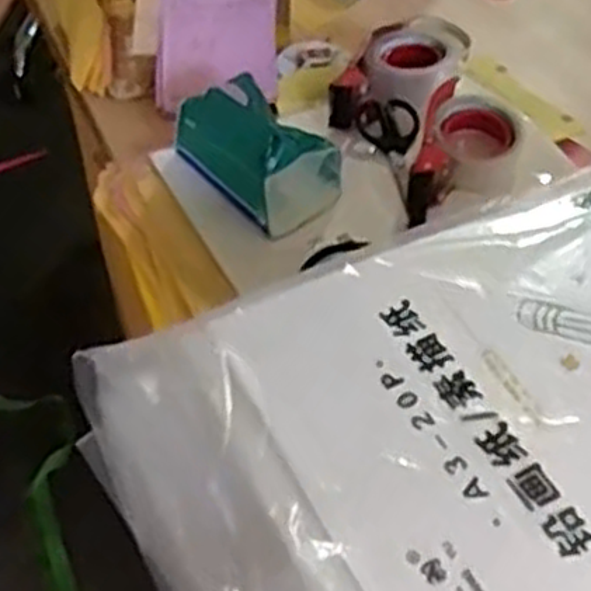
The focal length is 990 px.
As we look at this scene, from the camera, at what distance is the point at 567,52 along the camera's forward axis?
1163mm

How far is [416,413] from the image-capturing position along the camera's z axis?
23.78 inches

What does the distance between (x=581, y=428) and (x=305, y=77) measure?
584 mm

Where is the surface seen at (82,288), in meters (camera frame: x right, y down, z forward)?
(-0.403, -0.014, 1.869)

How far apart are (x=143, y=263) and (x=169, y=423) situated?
0.31m

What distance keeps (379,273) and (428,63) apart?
1.442 ft

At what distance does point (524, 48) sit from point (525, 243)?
0.55 meters

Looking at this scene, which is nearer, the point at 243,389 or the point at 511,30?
the point at 243,389

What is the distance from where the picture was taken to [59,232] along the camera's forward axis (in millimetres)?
1881

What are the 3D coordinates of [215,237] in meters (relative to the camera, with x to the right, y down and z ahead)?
(-0.077, -0.055, 0.943)

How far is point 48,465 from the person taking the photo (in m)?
1.55

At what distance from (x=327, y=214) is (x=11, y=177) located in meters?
1.16

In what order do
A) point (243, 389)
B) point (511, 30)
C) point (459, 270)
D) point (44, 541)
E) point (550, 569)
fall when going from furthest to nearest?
1. point (44, 541)
2. point (511, 30)
3. point (459, 270)
4. point (243, 389)
5. point (550, 569)

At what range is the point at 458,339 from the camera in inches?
25.25

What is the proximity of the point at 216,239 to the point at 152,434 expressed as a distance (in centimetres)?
38.0

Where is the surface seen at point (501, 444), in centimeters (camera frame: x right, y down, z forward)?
(12.3, 8.8, 59.2)

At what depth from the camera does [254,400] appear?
60.1 centimetres

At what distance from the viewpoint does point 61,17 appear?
1119 millimetres

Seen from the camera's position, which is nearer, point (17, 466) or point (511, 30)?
point (511, 30)

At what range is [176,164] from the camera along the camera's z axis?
96.3cm

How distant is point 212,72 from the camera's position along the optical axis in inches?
41.62

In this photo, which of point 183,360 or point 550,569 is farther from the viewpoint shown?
point 183,360

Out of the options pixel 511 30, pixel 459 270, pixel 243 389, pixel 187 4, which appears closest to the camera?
pixel 243 389
